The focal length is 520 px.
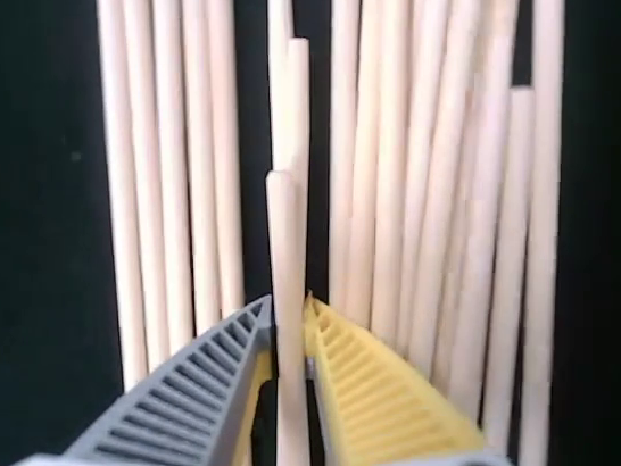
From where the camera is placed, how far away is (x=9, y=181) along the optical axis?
13.0 centimetres

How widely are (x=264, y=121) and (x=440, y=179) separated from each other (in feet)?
0.14

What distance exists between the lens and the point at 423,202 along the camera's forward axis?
12.2cm

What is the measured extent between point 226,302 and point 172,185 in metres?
0.03

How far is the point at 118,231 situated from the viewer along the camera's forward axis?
129 millimetres

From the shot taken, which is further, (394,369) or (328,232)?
(328,232)

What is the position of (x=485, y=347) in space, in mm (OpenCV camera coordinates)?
(43, 28, 128)

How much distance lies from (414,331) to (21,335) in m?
0.10

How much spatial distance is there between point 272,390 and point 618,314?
84 millimetres

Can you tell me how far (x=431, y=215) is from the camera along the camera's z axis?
121 mm

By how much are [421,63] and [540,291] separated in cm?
6.0

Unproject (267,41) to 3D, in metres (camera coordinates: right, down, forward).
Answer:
(-0.010, -0.044, 0.119)

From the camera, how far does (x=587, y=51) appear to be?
111 mm

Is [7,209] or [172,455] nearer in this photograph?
[172,455]

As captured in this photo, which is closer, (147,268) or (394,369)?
(394,369)

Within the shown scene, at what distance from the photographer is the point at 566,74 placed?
11.3 cm

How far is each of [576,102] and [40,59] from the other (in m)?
0.12

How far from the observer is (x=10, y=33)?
0.12 m

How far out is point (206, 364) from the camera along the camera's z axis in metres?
0.10

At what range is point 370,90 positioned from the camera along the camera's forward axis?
11.9 cm

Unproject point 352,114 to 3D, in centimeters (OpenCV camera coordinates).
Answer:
(1.0, -2.8, 12.1)
